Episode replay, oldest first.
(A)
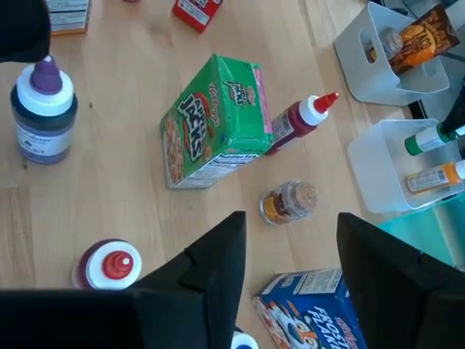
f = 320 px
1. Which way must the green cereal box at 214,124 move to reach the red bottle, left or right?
Right.
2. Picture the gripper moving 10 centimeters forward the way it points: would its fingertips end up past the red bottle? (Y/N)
N.
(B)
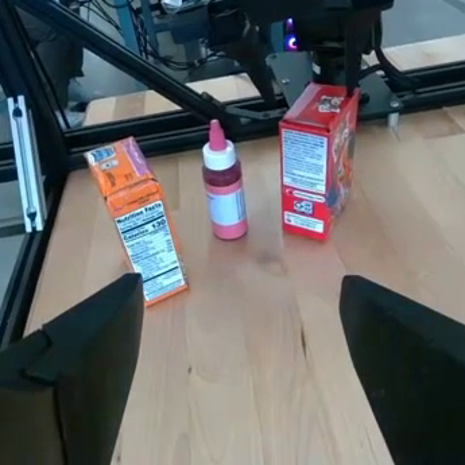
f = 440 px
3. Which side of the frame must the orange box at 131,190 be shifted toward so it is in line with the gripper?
Right.
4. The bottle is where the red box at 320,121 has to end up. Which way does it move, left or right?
Left.
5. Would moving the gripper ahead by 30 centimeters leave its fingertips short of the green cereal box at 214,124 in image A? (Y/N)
N.
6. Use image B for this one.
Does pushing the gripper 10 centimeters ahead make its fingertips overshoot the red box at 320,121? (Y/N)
N.
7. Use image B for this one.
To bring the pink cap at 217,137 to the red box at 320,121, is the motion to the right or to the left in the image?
Right.
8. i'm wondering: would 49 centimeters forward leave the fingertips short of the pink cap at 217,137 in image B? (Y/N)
N.
